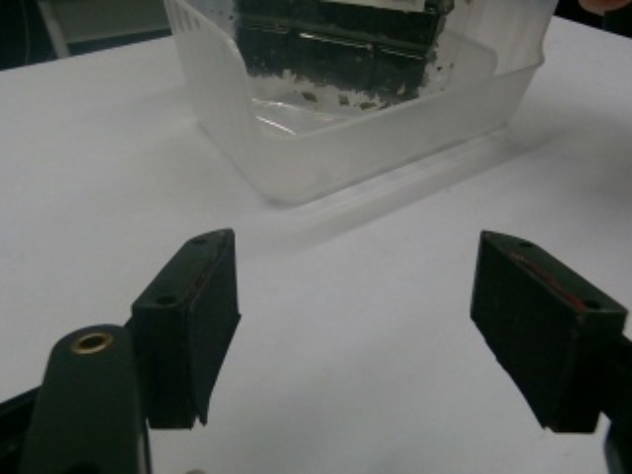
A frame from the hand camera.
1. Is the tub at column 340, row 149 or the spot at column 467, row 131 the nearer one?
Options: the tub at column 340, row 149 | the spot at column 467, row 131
the tub at column 340, row 149
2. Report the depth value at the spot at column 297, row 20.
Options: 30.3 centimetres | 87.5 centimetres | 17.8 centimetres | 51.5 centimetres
30.3 centimetres
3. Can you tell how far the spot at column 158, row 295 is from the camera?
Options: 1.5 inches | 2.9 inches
2.9 inches
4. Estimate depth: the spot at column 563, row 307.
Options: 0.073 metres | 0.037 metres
0.073 metres
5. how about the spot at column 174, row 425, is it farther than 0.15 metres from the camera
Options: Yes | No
No
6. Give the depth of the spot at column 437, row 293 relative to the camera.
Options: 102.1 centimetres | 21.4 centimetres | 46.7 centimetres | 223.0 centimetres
21.4 centimetres
